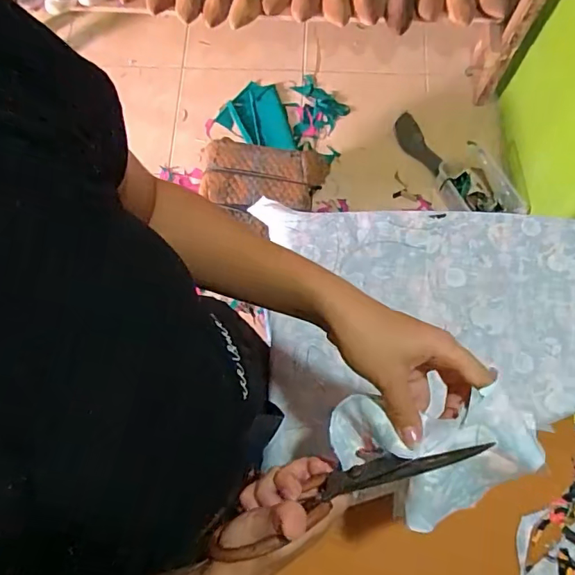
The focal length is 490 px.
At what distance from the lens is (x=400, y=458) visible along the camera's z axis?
337 mm

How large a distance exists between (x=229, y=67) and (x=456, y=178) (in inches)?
33.22

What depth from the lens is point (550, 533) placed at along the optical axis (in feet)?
1.812

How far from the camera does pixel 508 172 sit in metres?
1.455

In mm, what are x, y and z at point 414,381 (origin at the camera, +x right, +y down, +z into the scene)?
(95, 71, 367)

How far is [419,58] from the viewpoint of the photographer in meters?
1.682

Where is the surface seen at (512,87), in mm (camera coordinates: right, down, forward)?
(662, -589, 1435)

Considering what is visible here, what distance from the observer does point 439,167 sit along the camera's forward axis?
145.6 centimetres

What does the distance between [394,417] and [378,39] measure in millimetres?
1683

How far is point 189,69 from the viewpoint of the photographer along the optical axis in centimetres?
166.3

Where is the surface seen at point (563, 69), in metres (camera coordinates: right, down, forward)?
(0.719, -0.567, 1.273)

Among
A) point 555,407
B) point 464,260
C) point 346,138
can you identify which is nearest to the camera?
point 555,407

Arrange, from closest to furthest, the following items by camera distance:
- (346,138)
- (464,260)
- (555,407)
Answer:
(555,407)
(464,260)
(346,138)

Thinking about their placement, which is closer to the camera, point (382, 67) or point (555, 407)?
point (555, 407)

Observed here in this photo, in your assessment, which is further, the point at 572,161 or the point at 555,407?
the point at 572,161

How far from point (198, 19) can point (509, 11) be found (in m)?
0.874

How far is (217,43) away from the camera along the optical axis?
167.6 centimetres

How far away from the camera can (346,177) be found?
1.526m

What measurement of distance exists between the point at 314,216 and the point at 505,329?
0.935ft

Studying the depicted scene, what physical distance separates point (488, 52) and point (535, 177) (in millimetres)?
383

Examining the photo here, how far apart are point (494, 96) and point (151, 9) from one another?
1093 mm

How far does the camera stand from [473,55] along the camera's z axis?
1570 millimetres

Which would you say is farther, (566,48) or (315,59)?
(315,59)
